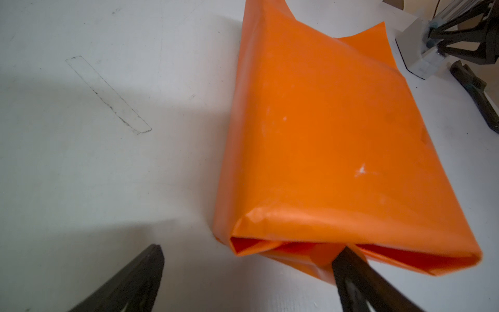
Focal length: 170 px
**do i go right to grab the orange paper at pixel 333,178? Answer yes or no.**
Yes

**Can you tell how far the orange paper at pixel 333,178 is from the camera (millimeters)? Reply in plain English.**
Close to 92 millimetres.

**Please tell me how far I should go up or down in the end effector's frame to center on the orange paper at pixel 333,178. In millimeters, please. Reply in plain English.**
The orange paper at pixel 333,178 is 37 millimetres up.

